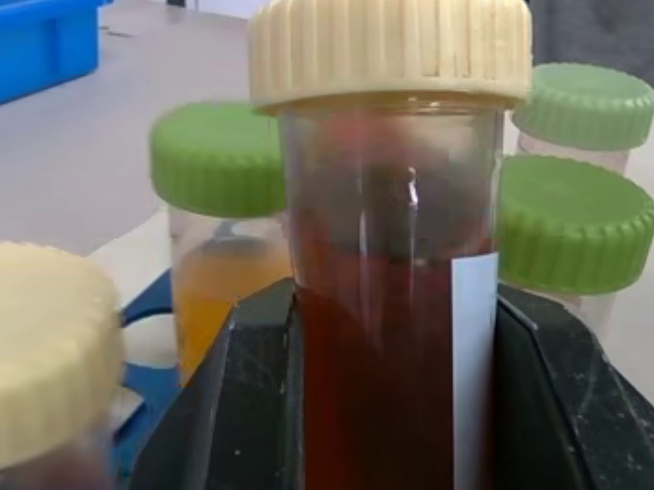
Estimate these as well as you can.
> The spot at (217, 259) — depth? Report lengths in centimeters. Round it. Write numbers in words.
Fourteen centimetres
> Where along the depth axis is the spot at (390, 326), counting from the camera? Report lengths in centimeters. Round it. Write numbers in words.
Eight centimetres
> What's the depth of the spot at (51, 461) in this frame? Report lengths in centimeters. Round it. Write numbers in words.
Nine centimetres
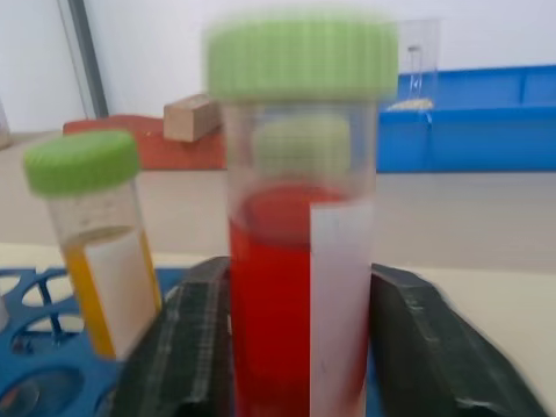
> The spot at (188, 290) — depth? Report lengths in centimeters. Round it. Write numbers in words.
Eight centimetres
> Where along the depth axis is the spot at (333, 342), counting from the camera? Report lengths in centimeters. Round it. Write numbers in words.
Eight centimetres
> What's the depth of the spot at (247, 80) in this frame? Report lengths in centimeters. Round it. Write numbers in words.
Seven centimetres
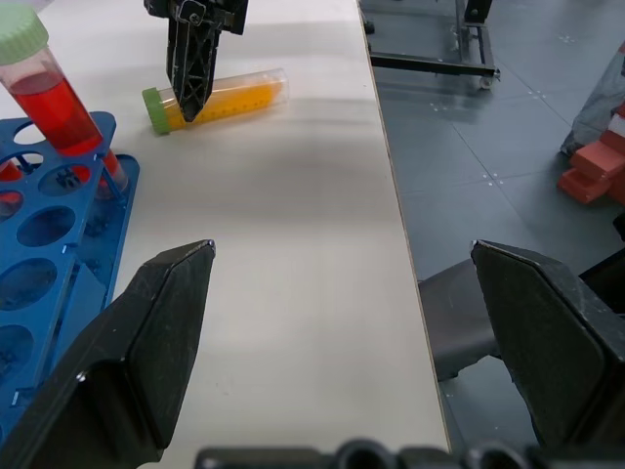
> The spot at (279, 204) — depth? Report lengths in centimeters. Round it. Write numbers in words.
Twenty-six centimetres
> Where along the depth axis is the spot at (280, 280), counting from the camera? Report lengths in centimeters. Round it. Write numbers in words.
Twenty-two centimetres
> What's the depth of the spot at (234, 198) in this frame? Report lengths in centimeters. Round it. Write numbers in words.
Twenty-seven centimetres
